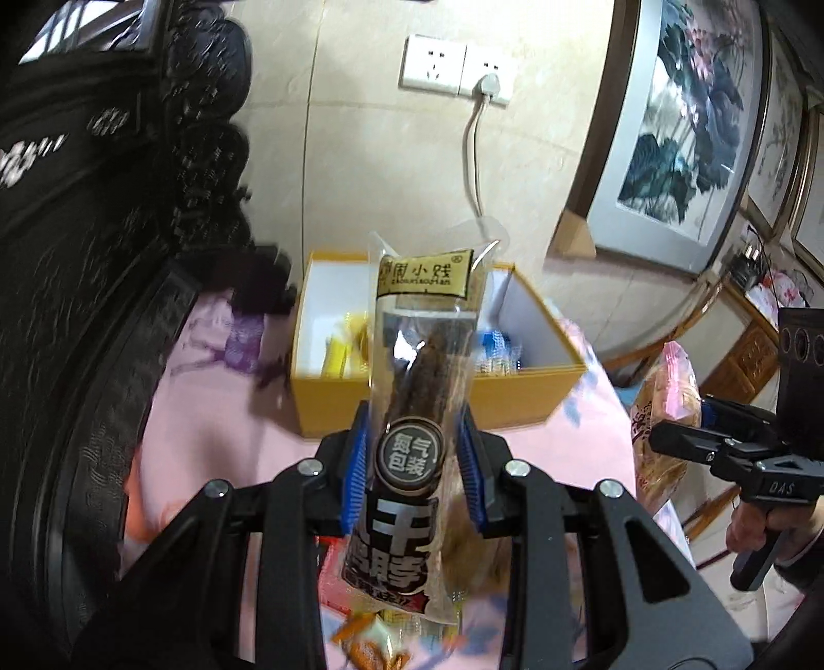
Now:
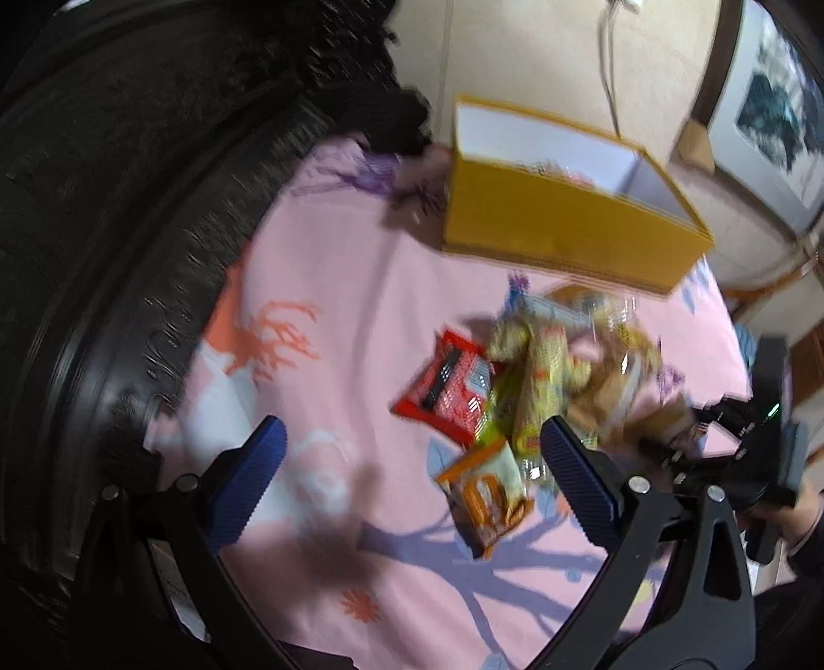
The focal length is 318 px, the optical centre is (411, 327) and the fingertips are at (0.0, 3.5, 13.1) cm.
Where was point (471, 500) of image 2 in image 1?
[357, 657]
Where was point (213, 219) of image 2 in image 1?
[102, 433]
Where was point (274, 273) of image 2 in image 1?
[163, 476]
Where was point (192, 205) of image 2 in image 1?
[82, 423]
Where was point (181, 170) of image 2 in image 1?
[65, 392]
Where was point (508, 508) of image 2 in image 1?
[387, 663]
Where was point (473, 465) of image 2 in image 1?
[355, 631]
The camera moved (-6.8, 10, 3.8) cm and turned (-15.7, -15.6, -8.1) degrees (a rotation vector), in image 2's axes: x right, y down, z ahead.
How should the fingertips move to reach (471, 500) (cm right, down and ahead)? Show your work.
Match in image 1: (357, 657)
Lens distortion: too large to triangulate
Depth by eye ~ 19.1 cm
Right of the camera ~ 4.1 cm
Down from the camera ~ 11.8 cm
From the fingertips = (right, down, depth) - fingertips = (4.1, 11.8, 19.1) - (0.0, 3.5, 13.1) = (4.1, 8.3, 6.0) cm
If I closed now, would that point be between the fingertips? no
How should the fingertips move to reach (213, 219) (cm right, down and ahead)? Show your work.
Match in image 1: (102, 433)
Lens distortion: too large to triangulate
Depth by eye ~ 23.5 cm
Right of the camera ~ -18.0 cm
Down from the camera ~ -9.8 cm
From the fingertips = (right, down, depth) - fingertips = (-18.0, -9.8, 23.5) - (0.0, 3.5, 13.1) = (-18.0, -13.3, 10.4) cm
If I closed now, would that point be between the fingertips? no
